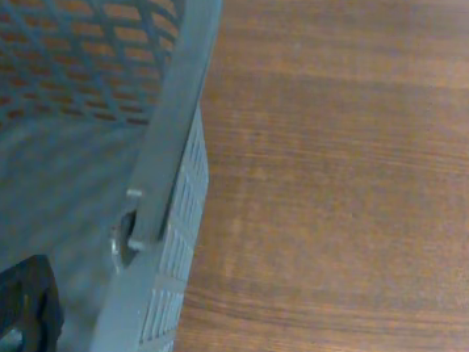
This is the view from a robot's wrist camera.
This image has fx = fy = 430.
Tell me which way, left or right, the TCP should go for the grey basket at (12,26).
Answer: Left, no doubt.
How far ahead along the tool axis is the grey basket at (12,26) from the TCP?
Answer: Roughly 254 mm.
